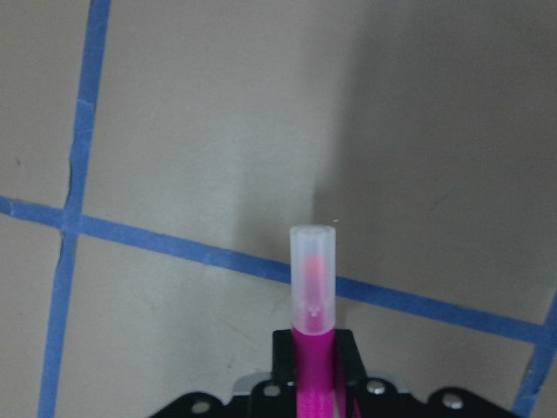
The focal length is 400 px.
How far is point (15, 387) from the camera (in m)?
0.23
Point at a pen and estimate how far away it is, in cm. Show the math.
Position in the image: (312, 241)
Edges: (292, 321), (334, 321)
Size in pixels = 334 - 292 = 42 px
Real size ≈ 1.5 cm
Depth = focal length · real size / size in pixels = 400 · 1.5 / 42 = 14.3 cm
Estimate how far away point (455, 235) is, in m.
0.19
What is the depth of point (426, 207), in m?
0.19
